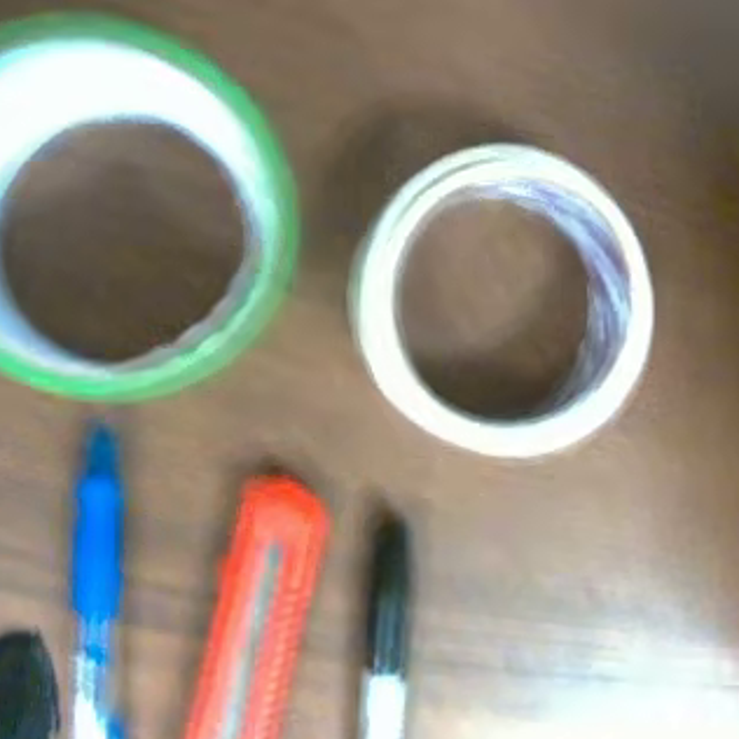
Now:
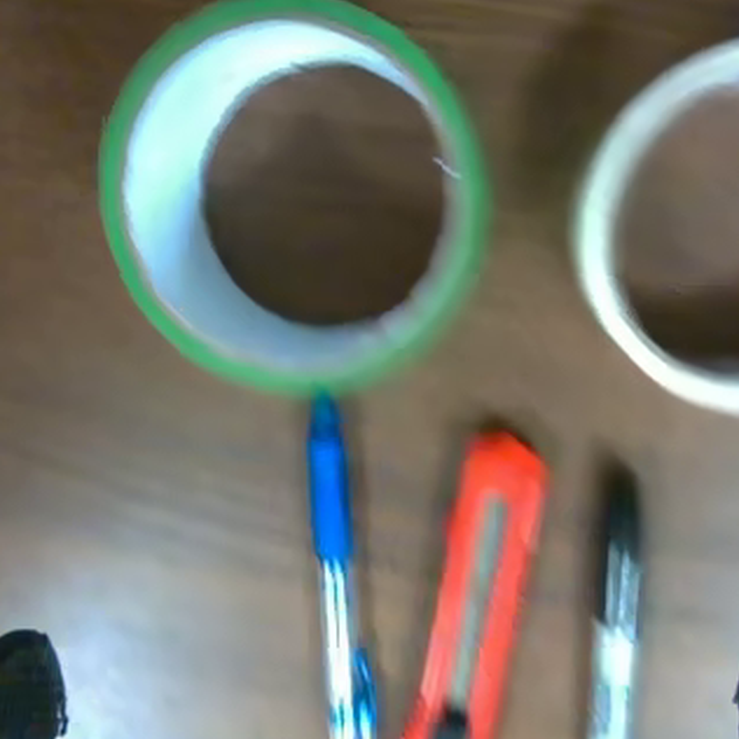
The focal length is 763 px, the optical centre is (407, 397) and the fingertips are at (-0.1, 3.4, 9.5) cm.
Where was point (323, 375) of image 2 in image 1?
[113, 382]
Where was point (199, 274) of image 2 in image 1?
out of view
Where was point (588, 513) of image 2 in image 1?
[358, 558]
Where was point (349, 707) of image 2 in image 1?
out of view
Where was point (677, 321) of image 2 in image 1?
[443, 374]
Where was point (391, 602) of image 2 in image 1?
[153, 664]
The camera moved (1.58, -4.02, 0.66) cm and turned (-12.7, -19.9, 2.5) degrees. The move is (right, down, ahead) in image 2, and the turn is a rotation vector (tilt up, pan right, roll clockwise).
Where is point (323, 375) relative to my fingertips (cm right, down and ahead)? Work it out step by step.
Same point in image 1: (113, 382)
Lens distortion: small
Corrected for the turn = (113, 382) rotated by (12.7, 19.9, -2.5) degrees = (384, 221)
Disparity in y = 221 - 375 = -154 px
Pixels from centre = 221 - 397 = -176 px
Depth = (focal length · move down - pixels from centre · move ahead) / disparity = (763 · (-4.02) - (-176) · 0.66) / (-154) = (-3067.26 - (-116.16)) / (-154) = -2951.1 / (-154) = 19.2 cm
Right of the camera = (x - centre x) · depth / focal length = (323 - 407) · 19.2 / 763 = -2.1 cm
Down from the camera = (y - centre y) · depth / focal length = (375 - 397) · 19.2 / 763 = -0.6 cm
Offset = (right, down, depth) - fingertips = (-2.1, -0.6, 19.2) - (-0.1, 3.4, 9.5) = (-2.0, -4.0, 9.7) cm
Is that point where the fingertips would close? no
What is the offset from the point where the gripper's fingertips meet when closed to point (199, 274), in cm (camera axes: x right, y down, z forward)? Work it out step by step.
Same point in image 1: out of view, so can't triangulate
Estimated depth ≈ 21.4 cm
Right of the camera = (x - centre x) · depth / focal length = (199 - 407) · 21.4 / 763 = -5.8 cm
Down from the camera = (y - centre y) · depth / focal length = (274 - 397) · 21.4 / 763 = -3.4 cm
Offset = (right, down, depth) - fingertips = (-5.8, -3.4, 21.4) - (-0.1, 3.4, 9.5) = (-5.7, -6.8, 11.9) cm
Is that point where the fingertips would close? no
